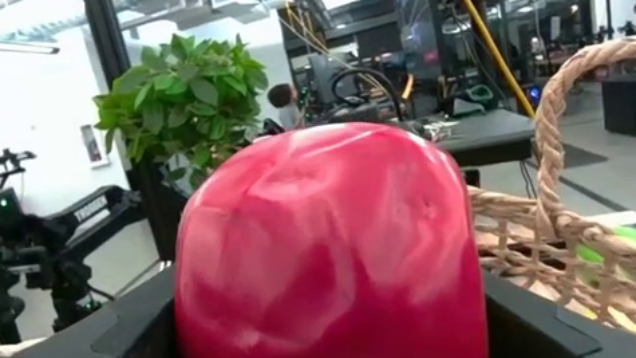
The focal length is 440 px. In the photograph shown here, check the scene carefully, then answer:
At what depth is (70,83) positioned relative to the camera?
4.91m

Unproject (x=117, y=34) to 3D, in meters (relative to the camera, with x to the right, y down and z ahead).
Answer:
(-0.310, -0.223, 0.646)

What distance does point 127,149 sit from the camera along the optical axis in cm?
56.9

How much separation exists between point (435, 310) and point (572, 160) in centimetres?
448.0

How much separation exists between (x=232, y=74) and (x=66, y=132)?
5.29m

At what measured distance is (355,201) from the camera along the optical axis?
0.07 m

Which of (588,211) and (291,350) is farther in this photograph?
(588,211)

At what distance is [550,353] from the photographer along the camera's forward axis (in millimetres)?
67

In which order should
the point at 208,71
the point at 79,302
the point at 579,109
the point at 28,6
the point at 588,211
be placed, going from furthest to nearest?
1. the point at 579,109
2. the point at 28,6
3. the point at 588,211
4. the point at 79,302
5. the point at 208,71

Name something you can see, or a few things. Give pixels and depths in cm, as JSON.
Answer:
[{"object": "basket handle", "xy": [597, 54], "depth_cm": 23.5}]

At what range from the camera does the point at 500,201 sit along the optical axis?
0.31 m

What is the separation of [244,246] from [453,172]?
4.1 centimetres

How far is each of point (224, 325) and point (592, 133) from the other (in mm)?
5463

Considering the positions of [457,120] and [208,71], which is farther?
[457,120]

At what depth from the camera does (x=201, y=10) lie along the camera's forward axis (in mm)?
5004

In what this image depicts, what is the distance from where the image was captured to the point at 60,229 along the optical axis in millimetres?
740

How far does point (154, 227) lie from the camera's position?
68.9 cm

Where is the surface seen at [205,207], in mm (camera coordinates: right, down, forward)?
(-20, 5, 76)
